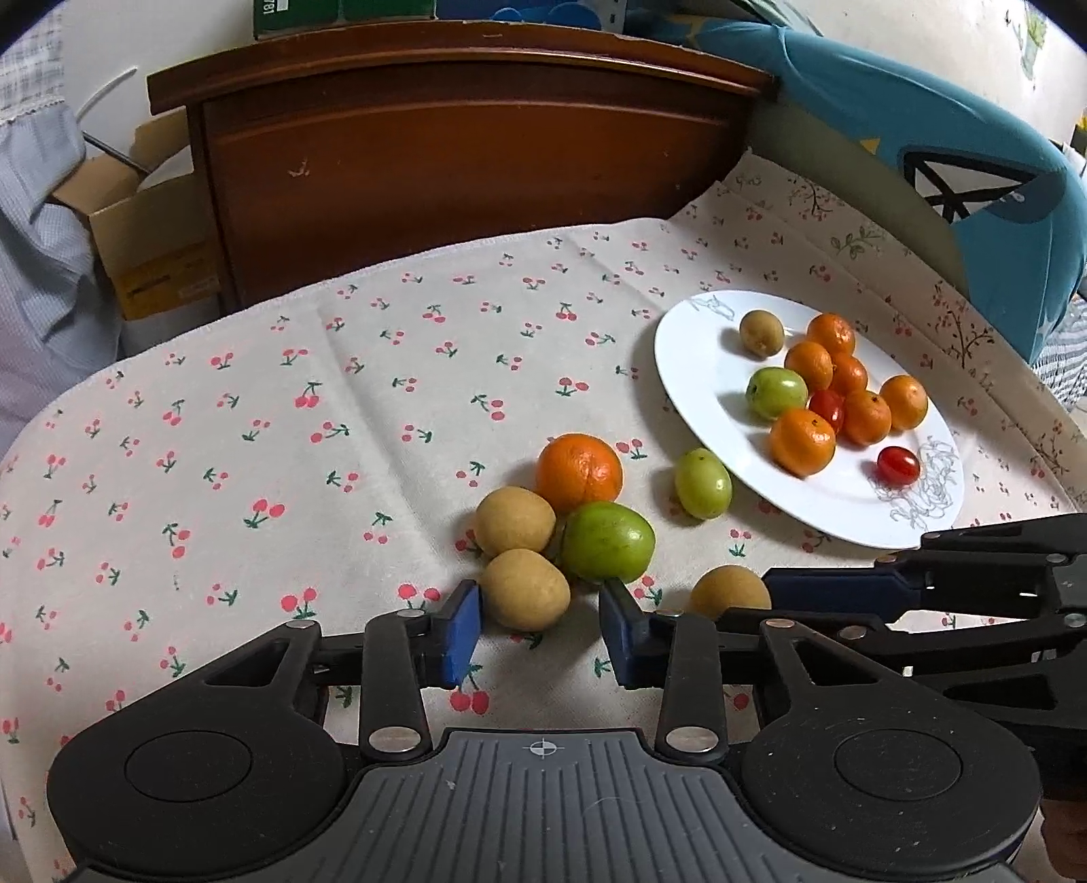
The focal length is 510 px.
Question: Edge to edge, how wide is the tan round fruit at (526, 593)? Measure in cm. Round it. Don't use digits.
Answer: three centimetres

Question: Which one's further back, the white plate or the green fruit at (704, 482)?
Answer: the white plate

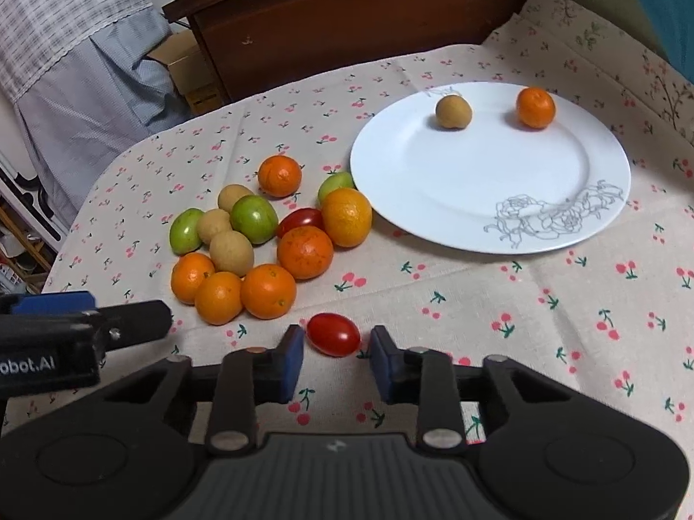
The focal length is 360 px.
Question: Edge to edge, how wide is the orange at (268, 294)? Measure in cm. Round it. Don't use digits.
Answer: three centimetres

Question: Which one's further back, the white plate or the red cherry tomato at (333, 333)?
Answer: the white plate

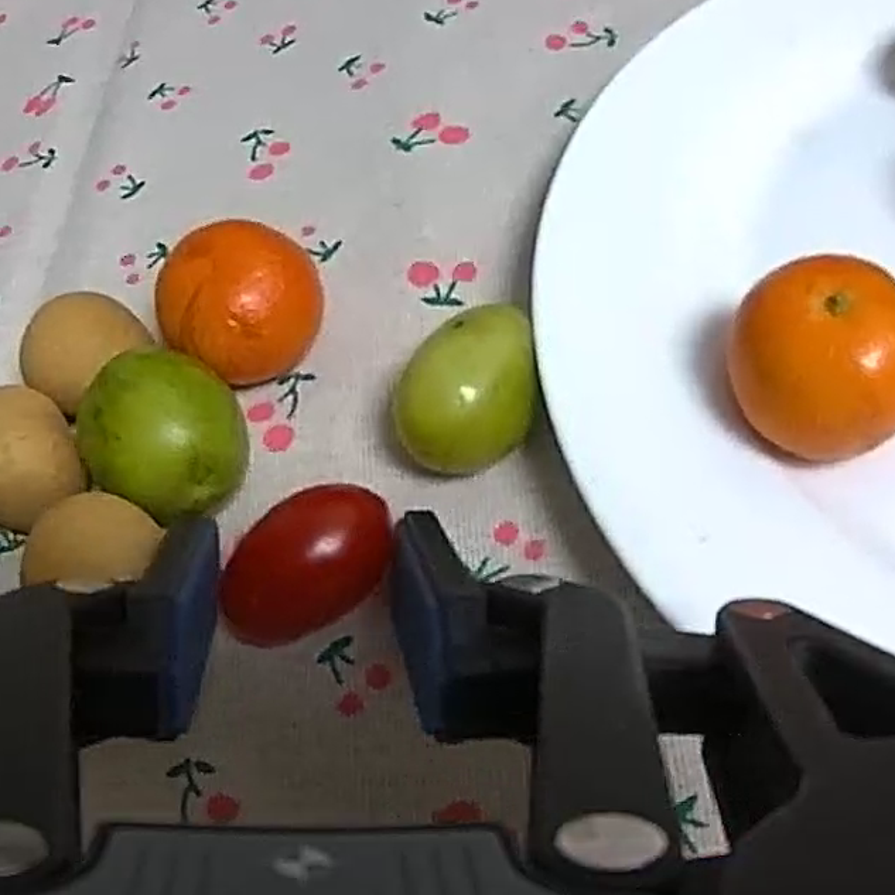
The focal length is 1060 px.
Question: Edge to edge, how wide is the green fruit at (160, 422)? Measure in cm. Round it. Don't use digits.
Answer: three centimetres

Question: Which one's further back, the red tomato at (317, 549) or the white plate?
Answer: the white plate

